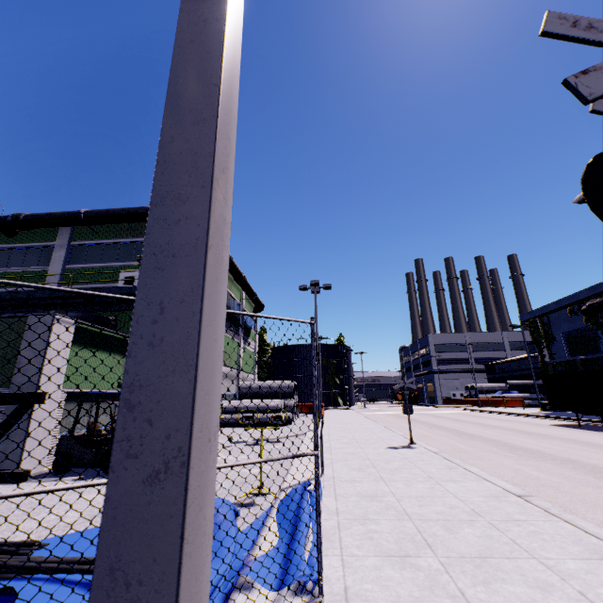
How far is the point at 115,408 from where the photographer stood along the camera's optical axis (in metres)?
13.8

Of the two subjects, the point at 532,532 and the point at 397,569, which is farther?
the point at 532,532

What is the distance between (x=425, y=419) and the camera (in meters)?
28.3

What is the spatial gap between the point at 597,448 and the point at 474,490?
34.7 ft

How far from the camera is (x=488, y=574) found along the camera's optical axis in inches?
142

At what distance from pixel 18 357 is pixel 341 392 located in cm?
5489

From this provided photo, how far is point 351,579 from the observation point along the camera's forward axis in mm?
3539

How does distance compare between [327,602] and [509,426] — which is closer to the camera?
[327,602]

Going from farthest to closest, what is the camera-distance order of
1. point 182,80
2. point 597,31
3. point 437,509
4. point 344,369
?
point 344,369 → point 437,509 → point 597,31 → point 182,80

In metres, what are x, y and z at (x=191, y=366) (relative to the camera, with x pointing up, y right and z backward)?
(-0.15, -0.25, -0.69)

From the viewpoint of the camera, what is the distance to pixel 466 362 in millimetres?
65938

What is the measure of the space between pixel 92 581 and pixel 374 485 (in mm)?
7946

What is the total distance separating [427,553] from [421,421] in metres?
25.1

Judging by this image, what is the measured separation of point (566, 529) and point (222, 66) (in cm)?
724

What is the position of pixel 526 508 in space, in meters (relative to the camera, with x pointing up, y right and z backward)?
(-3.85, 4.18, -5.61)

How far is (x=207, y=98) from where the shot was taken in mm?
931

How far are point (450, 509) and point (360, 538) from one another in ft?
7.25

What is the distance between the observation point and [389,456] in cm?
1053

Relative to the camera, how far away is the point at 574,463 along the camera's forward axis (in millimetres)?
10211

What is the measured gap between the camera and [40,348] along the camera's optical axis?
10117 mm

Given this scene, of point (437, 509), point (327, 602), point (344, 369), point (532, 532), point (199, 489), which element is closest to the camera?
point (199, 489)

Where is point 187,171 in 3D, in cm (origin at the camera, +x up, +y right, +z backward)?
(37, -32, -85)
